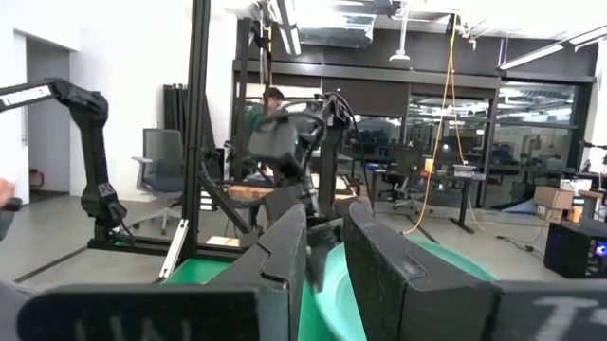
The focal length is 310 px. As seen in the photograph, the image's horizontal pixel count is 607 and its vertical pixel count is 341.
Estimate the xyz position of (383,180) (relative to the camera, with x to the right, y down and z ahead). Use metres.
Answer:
(1.218, 0.172, 4.580)

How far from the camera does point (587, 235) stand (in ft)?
8.948

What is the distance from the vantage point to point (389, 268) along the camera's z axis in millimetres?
65

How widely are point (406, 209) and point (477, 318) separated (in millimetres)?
5088

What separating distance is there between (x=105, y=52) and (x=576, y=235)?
599.1 cm

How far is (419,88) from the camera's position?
182.97 inches

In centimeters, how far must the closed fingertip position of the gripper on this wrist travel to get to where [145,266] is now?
84.6

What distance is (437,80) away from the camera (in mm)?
4635

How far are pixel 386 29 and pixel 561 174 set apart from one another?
3.600 metres

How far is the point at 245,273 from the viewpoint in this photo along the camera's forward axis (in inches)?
2.42

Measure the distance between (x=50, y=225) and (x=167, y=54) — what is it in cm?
266.1

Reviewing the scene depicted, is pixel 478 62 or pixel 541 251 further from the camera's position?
pixel 478 62

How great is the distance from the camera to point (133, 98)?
172.58 inches

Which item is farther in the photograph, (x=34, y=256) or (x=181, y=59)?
(x=181, y=59)

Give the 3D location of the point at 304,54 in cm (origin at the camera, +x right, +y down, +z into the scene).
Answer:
(4.7, -174.3, 466.9)

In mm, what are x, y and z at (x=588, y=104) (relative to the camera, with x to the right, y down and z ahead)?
(4378, -980, 4638)

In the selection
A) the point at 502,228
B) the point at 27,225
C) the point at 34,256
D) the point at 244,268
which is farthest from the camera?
the point at 502,228

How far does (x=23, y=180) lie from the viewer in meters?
3.722

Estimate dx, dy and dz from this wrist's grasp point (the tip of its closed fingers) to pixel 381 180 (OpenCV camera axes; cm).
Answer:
(122.5, 16.0, 465.0)

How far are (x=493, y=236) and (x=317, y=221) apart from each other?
4.331 meters

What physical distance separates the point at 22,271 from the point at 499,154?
5911 mm

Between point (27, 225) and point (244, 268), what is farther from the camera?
point (27, 225)

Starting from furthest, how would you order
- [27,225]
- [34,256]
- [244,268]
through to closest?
[27,225]
[34,256]
[244,268]

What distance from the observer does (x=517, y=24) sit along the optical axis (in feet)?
13.015

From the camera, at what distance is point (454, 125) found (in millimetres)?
4701

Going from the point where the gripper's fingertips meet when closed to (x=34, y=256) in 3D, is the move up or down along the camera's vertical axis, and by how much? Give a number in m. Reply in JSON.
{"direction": "down", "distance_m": 0.737}

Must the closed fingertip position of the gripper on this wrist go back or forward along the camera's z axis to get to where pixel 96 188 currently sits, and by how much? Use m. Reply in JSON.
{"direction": "forward", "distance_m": 0.702}
